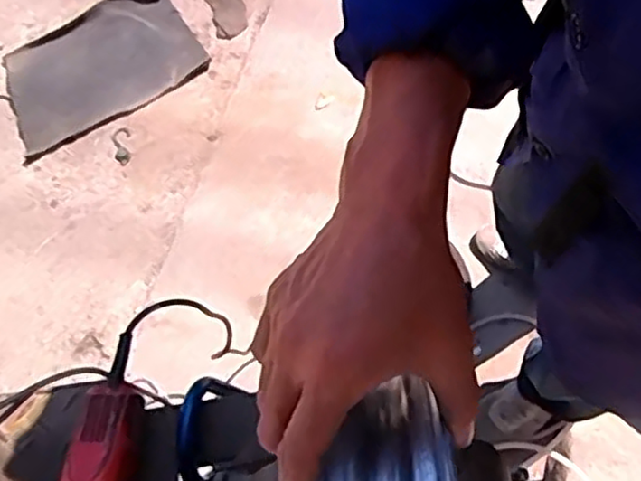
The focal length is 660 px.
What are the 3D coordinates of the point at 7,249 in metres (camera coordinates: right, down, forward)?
(-0.667, 0.016, 1.544)

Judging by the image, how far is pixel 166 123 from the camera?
1.640 m

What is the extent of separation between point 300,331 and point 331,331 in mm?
20

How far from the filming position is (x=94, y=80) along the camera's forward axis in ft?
5.588

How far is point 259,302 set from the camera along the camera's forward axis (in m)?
1.440

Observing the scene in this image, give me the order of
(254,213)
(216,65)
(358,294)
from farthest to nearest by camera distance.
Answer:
1. (216,65)
2. (254,213)
3. (358,294)

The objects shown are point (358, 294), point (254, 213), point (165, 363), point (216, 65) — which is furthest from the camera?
point (216, 65)

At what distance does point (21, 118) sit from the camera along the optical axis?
1650 mm

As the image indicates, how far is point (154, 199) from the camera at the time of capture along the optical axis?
1550 millimetres

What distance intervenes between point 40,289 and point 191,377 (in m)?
0.393

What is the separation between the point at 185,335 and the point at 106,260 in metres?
0.263

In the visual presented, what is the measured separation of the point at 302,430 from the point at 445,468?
0.259 ft

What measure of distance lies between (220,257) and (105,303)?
248mm

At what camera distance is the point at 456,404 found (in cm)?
33.1

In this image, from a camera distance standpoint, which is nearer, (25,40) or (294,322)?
(294,322)

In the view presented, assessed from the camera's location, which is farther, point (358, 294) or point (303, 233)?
point (303, 233)

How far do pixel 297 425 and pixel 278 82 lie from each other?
139.5cm

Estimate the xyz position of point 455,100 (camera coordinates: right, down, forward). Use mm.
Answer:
(68, -70, 325)

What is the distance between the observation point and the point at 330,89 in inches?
63.07

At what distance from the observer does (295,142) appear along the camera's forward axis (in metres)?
1.571

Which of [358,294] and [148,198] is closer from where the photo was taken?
[358,294]

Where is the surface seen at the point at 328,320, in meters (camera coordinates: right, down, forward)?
(0.004, 0.036, 0.308)

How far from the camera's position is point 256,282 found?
4.731 feet
